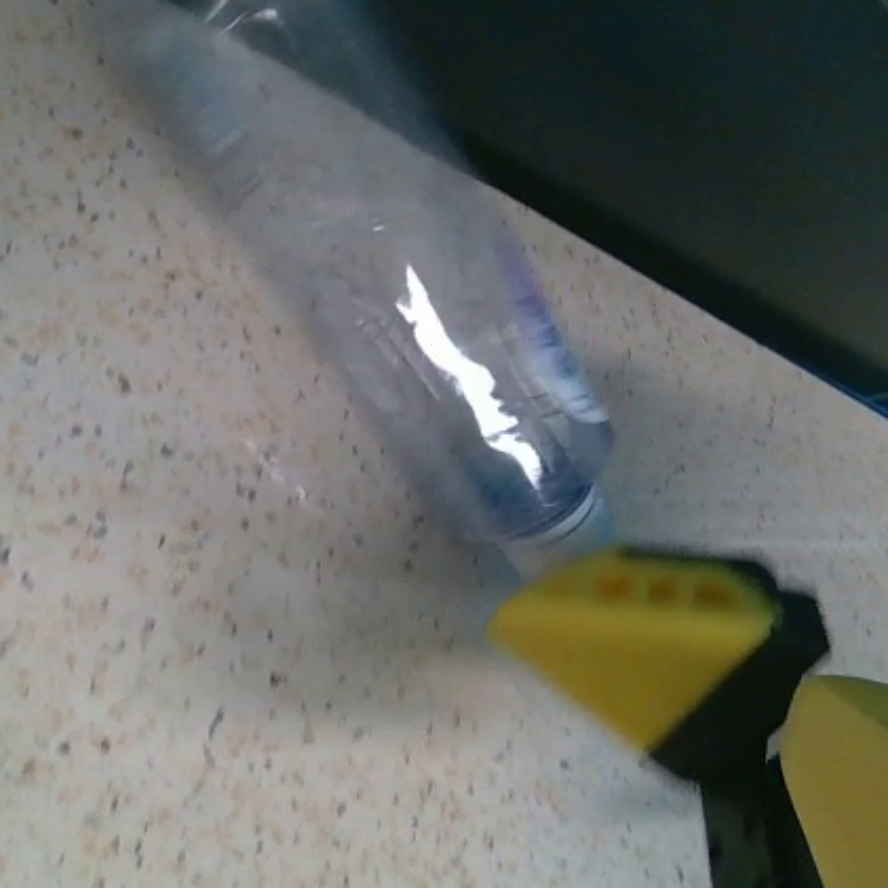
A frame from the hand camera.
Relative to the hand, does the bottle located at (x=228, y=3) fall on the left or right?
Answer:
Left.
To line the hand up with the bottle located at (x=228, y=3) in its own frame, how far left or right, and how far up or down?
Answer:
4.0 centimetres to the left, 7.1 centimetres up.
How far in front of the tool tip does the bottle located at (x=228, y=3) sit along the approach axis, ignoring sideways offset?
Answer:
17.4 centimetres.
